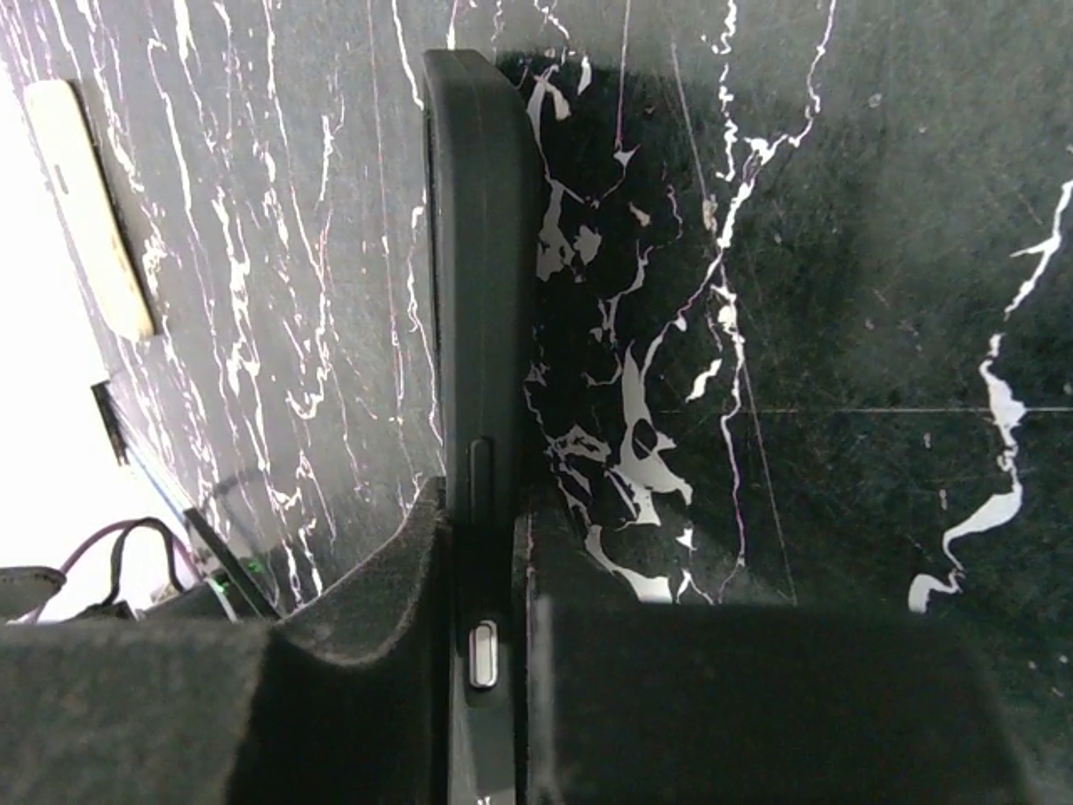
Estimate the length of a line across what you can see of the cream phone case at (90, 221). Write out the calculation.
Real size: about 15.4 cm
Endpoints: (43, 80), (131, 339)
Size in the image = sqrt((131 - 43)^2 + (339 - 80)^2) = 274 px
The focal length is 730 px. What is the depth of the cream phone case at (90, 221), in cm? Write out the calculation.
Depth = focal length * real size / size in the image = 730 * 15.4 / 274 = 41.0 cm
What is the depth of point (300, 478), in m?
0.334
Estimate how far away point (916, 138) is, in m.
0.093
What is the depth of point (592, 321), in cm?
15.0
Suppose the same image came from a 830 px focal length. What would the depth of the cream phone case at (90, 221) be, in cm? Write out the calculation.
Depth = focal length * real size / size in the image = 830 * 15.4 / 274 = 46.6 cm
